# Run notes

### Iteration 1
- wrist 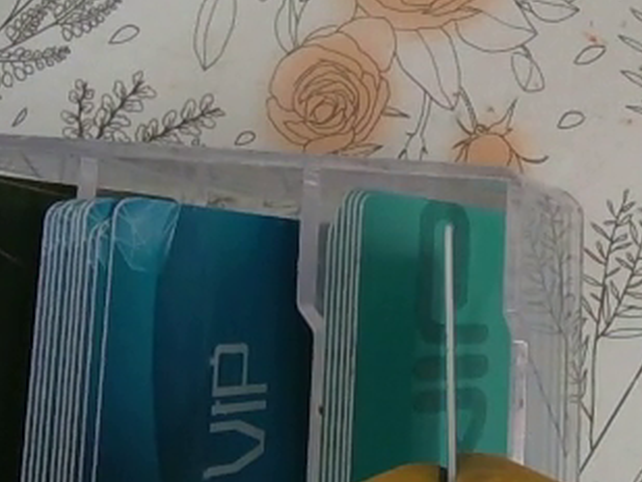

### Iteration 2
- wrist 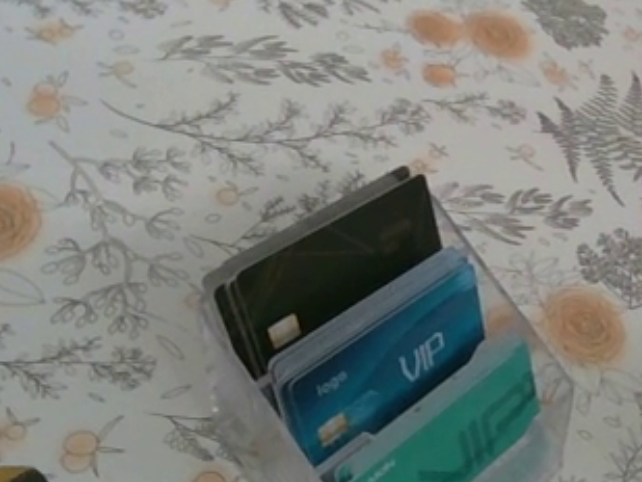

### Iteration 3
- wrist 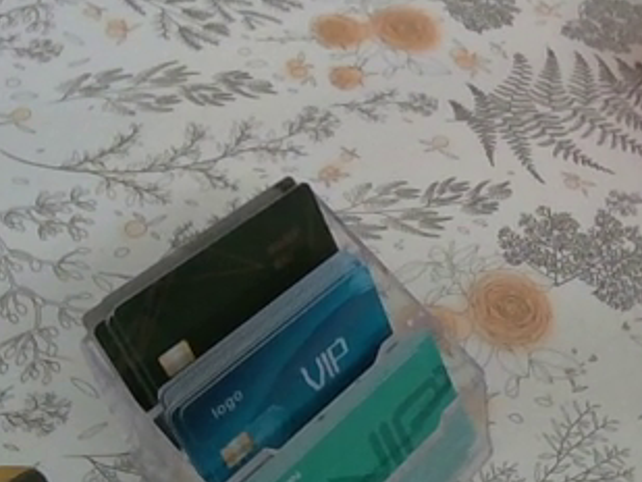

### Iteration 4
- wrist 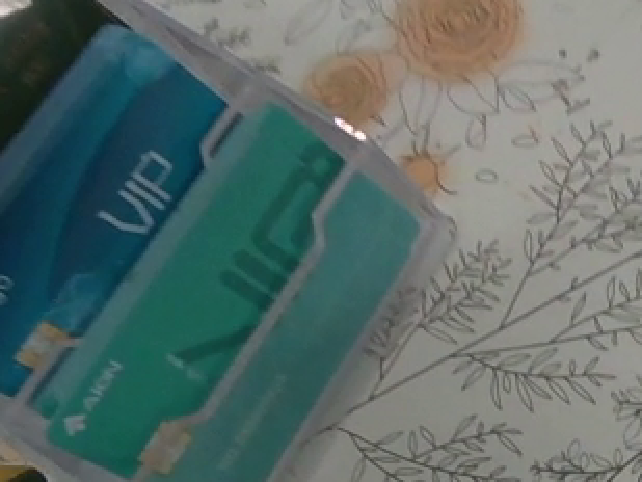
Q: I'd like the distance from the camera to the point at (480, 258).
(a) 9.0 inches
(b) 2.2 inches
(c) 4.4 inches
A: (a) 9.0 inches
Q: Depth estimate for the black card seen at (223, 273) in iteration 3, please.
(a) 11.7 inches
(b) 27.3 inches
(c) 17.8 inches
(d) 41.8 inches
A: (a) 11.7 inches
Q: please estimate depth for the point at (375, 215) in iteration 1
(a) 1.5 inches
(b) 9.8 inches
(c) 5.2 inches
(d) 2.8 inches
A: (c) 5.2 inches
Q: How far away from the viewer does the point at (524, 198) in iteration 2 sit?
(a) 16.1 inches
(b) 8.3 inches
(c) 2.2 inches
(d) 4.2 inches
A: (a) 16.1 inches
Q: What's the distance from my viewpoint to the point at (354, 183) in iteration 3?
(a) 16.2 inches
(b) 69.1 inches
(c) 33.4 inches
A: (a) 16.2 inches
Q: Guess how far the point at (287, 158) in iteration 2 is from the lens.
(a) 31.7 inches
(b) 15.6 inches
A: (b) 15.6 inches
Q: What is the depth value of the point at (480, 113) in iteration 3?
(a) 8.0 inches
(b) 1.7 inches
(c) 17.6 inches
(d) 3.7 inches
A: (c) 17.6 inches
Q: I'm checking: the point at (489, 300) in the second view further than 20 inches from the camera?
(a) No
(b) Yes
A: (a) No
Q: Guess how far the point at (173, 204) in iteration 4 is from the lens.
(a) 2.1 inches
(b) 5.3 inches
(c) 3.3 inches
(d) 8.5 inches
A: (d) 8.5 inches
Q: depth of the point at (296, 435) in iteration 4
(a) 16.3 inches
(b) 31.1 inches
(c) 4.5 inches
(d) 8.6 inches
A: (d) 8.6 inches
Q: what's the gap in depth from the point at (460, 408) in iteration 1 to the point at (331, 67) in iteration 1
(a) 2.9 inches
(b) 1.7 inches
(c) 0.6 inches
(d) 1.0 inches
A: (b) 1.7 inches
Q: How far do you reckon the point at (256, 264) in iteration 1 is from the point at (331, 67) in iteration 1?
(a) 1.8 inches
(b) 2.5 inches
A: (b) 2.5 inches
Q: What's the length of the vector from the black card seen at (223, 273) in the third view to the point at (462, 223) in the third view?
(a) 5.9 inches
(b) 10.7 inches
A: (a) 5.9 inches
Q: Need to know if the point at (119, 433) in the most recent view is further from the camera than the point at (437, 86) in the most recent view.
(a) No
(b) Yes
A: (a) No
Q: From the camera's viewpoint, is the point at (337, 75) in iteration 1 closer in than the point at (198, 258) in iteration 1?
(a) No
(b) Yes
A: (a) No
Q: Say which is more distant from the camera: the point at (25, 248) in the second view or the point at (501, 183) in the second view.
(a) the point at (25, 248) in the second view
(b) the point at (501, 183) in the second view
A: (b) the point at (501, 183) in the second view
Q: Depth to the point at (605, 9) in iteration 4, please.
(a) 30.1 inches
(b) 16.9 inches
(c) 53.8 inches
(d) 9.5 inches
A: (d) 9.5 inches
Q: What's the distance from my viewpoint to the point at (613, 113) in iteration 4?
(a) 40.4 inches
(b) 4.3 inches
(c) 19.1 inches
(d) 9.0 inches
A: (d) 9.0 inches
